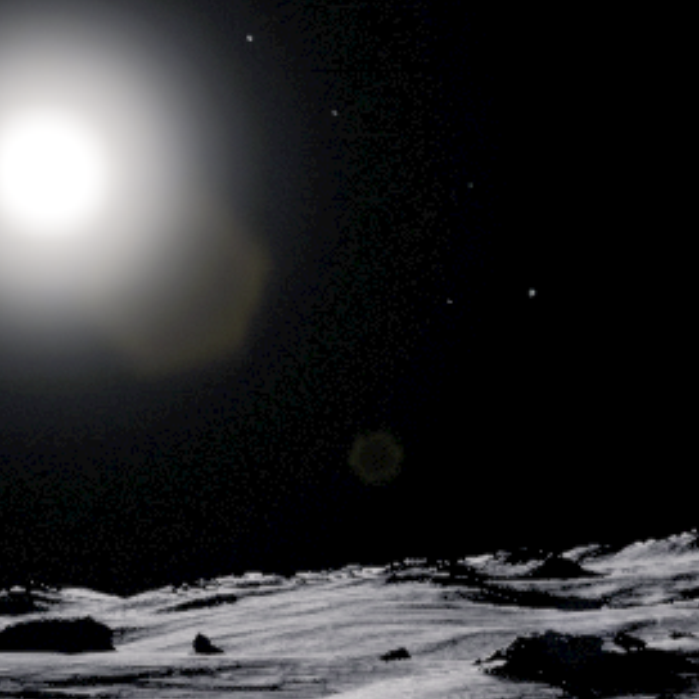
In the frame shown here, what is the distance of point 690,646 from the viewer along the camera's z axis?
2403 cm

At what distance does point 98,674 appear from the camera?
29.6 metres

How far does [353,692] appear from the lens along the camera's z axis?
931 inches

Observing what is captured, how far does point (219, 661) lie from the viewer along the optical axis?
1305 inches

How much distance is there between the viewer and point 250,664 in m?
31.9
